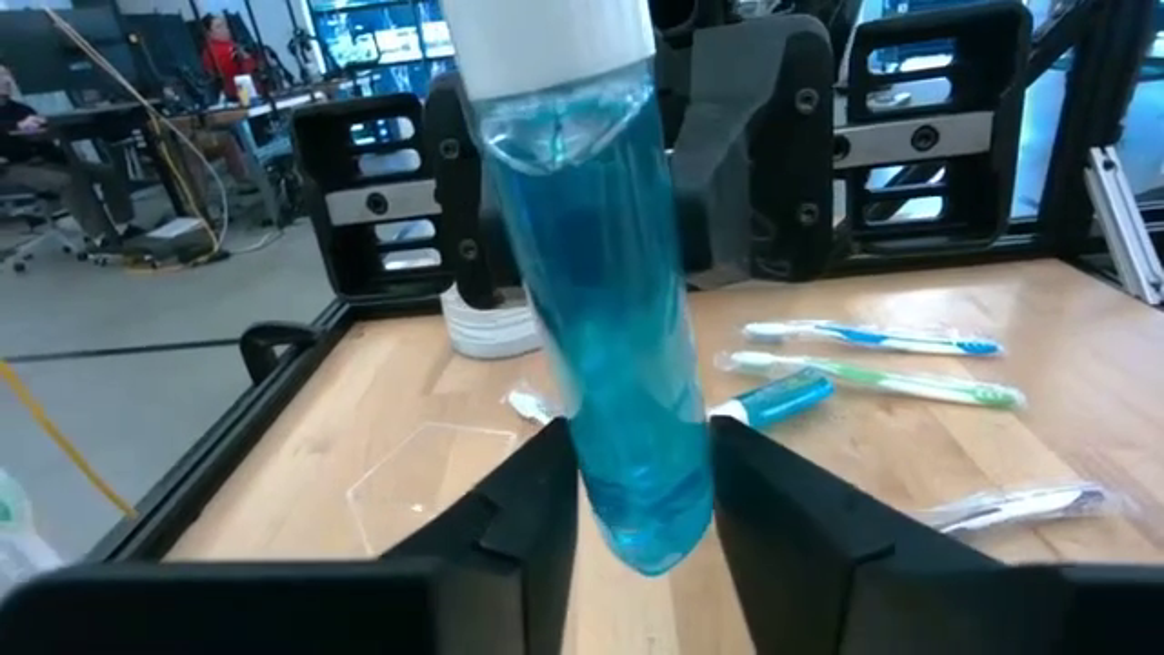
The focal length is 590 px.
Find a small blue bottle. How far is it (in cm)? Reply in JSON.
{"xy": [555, 55], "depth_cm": 6.2}
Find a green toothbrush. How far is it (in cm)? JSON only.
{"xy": [935, 388], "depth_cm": 40.2}
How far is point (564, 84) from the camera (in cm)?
6.3
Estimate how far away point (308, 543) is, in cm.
34.7
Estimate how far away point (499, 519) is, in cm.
6.7
